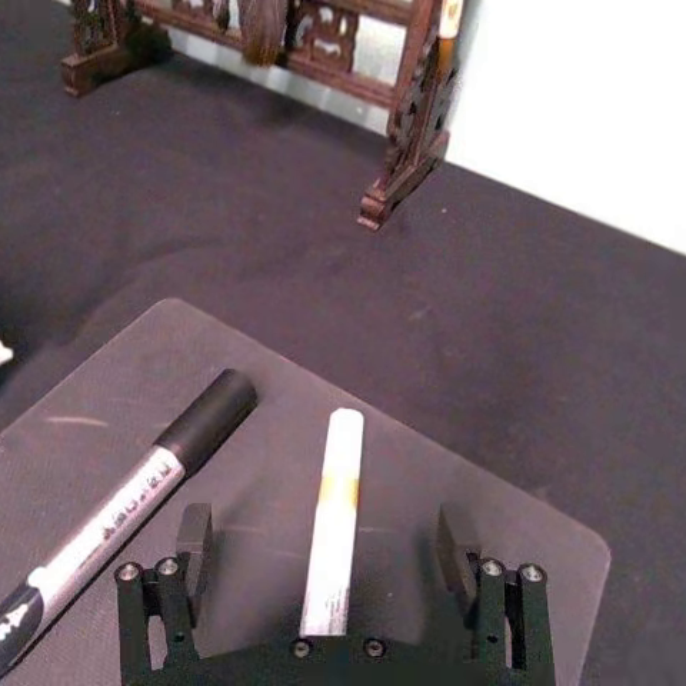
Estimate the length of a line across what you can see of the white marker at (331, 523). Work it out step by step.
Physical span ≈ 1.5 cm
Edges: (313, 521), (356, 526)
Span in the image = √((356 - 313)² + (526 - 521)²) = 43 px
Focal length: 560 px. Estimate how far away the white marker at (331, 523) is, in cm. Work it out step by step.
Distance = focal length × physical span / span in the image = 560 × 1.5 / 43 = 19.5 cm
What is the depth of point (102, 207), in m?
0.332
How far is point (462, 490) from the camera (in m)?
0.228
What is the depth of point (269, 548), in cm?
20.9
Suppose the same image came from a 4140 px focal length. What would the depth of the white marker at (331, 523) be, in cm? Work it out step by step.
Distance = focal length × physical span / span in the image = 4140 × 1.5 / 43 = 144.4 cm
